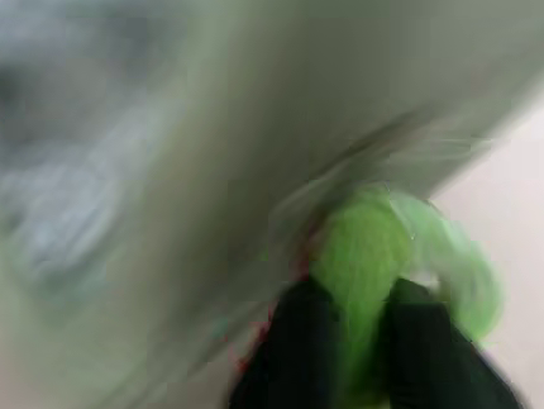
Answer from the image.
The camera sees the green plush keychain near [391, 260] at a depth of 3.3 inches.
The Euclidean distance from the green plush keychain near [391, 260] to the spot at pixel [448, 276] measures 0.8 inches.
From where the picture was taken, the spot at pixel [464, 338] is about 2.8 inches away.
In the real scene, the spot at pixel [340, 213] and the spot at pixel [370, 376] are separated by 1.1 inches, point to point.
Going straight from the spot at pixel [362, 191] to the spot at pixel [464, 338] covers 1.3 inches.
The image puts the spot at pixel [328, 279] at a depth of 3.3 inches.
